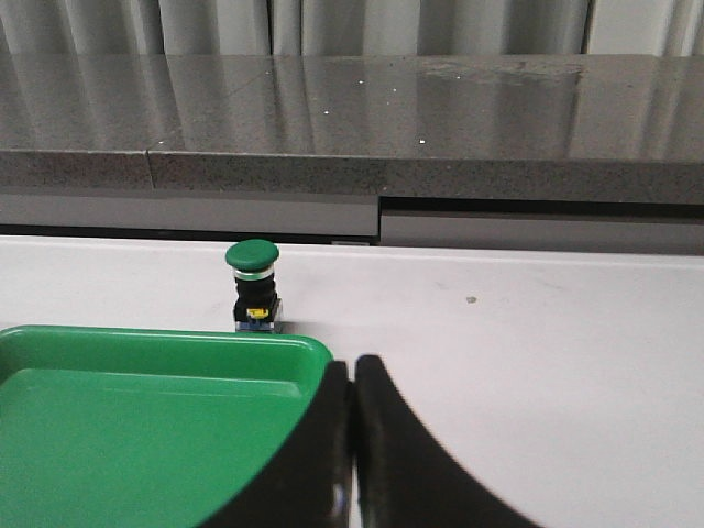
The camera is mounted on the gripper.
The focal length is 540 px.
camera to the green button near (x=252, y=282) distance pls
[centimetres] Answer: 38.2 cm
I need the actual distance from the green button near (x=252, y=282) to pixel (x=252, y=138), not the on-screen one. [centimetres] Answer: 22.8 cm
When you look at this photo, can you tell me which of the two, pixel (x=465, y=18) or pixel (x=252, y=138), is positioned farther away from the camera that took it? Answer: pixel (x=465, y=18)
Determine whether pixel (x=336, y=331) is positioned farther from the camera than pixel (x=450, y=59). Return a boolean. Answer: false
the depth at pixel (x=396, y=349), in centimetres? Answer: 40.7 cm
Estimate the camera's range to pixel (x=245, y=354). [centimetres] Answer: 37.6 cm
